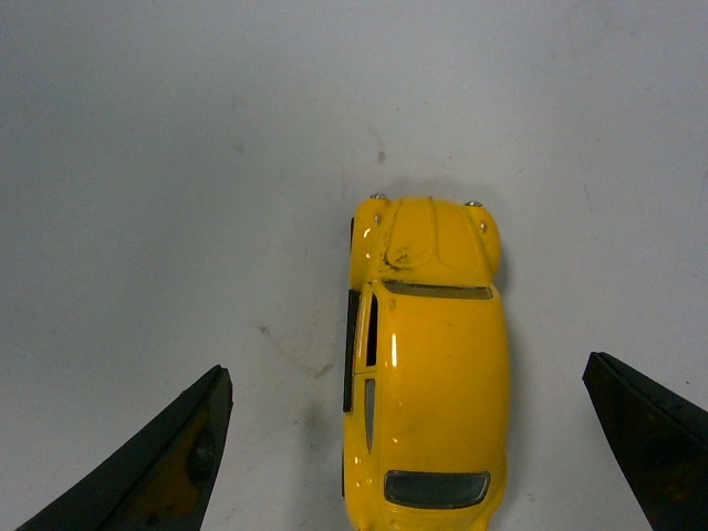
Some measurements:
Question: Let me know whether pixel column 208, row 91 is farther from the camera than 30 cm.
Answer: No

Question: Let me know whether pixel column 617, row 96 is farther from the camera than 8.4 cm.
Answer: Yes

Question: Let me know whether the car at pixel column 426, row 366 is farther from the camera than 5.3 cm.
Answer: Yes

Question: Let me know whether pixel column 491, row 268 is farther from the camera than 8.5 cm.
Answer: Yes

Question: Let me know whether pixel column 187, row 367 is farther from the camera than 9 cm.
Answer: Yes

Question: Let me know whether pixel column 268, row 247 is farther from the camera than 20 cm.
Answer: No

